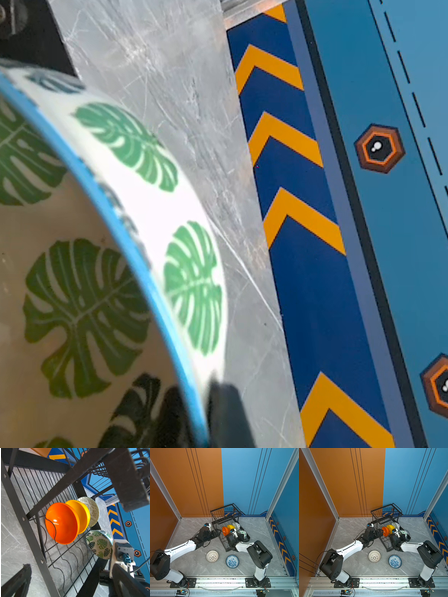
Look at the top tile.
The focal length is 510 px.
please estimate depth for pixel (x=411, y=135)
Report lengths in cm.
About 48.8 centimeters

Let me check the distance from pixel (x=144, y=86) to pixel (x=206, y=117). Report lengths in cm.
About 8.5 centimeters

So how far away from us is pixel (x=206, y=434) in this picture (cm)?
About 8.5 centimeters

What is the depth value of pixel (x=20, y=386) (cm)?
About 15.5 centimeters

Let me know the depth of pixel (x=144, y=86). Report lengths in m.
About 0.341 meters

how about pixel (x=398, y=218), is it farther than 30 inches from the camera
No

